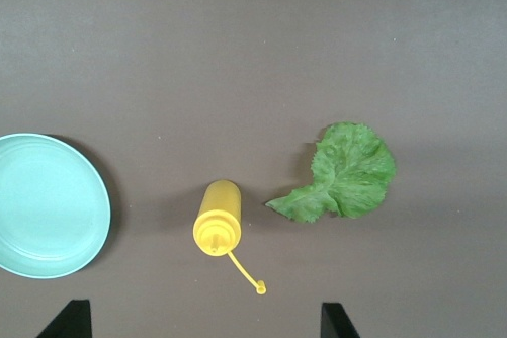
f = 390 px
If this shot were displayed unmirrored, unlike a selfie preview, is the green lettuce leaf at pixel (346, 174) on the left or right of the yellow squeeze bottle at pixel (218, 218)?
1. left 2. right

2

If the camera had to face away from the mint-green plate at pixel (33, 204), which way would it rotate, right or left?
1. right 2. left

1

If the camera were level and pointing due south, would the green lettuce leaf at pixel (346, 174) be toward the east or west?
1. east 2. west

2

